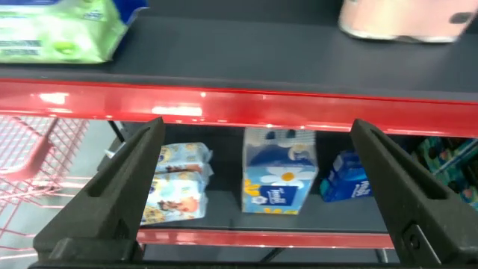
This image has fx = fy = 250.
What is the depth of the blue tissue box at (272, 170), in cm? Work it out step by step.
Physical span ≈ 14.1 cm
Edge pixels: (243, 170), (317, 172)
Span in pixels = √((317 − 243)² + (172 − 170)²) = 74 px
Depth = focal length × physical span ÷ span in pixels = 250 × 14.1 ÷ 74 = 47.6 cm
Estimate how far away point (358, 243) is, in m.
0.609
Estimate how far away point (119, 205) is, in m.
0.076
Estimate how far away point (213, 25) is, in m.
0.347
